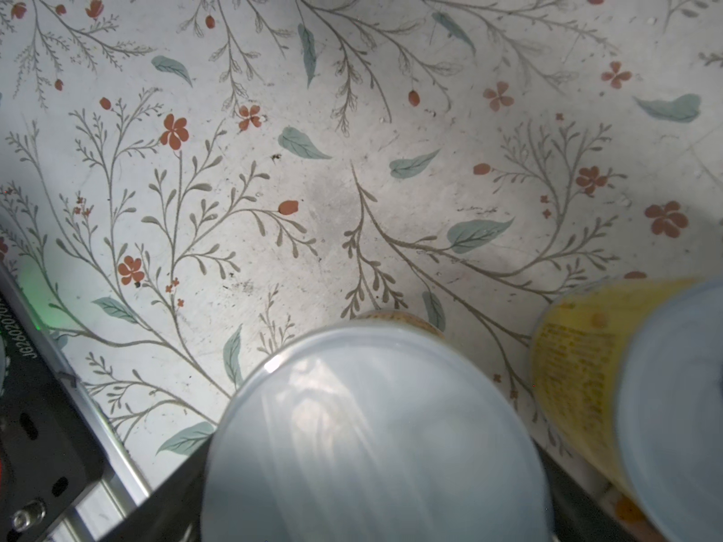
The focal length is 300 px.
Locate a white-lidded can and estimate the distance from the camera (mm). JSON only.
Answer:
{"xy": [366, 422], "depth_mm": 65}

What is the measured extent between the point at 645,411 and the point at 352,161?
5.68 inches

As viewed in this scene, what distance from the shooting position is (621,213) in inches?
5.36

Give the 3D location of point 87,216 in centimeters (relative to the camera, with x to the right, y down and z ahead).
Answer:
(-16.0, -3.0, 18.3)

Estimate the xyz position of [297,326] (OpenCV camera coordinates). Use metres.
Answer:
(-0.033, 0.026, 0.158)

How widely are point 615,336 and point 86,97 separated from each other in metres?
0.29

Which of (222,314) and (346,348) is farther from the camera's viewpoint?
(222,314)

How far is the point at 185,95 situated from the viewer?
0.583ft

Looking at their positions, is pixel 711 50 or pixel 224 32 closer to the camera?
pixel 711 50

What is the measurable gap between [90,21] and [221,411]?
23.7 centimetres

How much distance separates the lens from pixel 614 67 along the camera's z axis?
0.14 m

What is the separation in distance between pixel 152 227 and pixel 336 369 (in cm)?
16.2

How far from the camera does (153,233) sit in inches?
6.89

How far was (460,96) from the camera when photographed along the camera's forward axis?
0.15 metres

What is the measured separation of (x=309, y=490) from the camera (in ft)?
0.21

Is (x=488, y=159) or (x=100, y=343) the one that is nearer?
(x=488, y=159)

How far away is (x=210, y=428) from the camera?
0.16 metres

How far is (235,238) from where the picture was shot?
0.17 m
